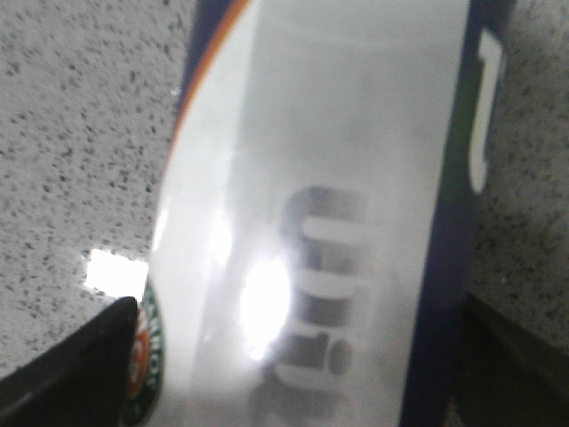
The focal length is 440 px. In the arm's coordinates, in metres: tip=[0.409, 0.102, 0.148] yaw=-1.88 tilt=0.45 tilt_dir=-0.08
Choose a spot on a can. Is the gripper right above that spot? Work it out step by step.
Can: pixel (320, 223)
Going straight down, the gripper lands at: (293, 323)
Offset right in the image ≈ 0.010 m
Offset up in the image ≈ 0.025 m
Image right, in the arm's axes = (cos(yaw), sin(yaw)) = (cos(-1.88), sin(-1.88)) = (-0.304, -0.953)
Image up, in the arm's axes = (-sin(yaw), cos(yaw)) = (0.953, -0.304)
Move = offset right × image right + offset up × image up = 0.010 × (-0.304, -0.953) + 0.025 × (0.953, -0.304) = (0.021, -0.017) m
Goal = tip + move = (0.409, 0.102) + (0.021, -0.017) = (0.430, 0.085) m
Length of the move = √(0.021² + (-0.017)²) = 0.027 m
Lined up (within 0.02 m)? 0.027 ≥ 0.02, so no
